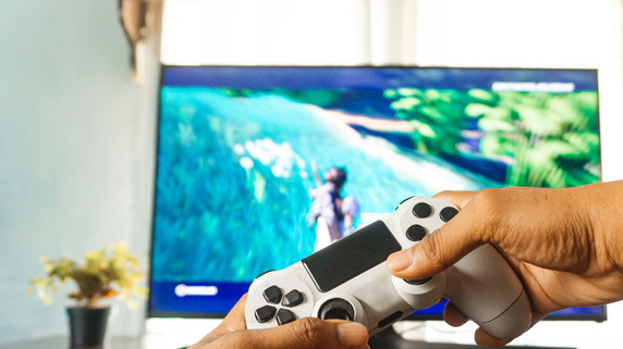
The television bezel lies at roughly 1.39 meters from the camera.
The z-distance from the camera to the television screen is 1.44 meters.
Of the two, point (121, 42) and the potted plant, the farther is point (121, 42).
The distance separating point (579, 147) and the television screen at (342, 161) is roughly 0.52 meters.
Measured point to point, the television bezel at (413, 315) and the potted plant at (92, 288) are 0.69 meters apart.
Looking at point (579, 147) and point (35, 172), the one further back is point (35, 172).
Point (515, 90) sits 1.48 meters from the camera.
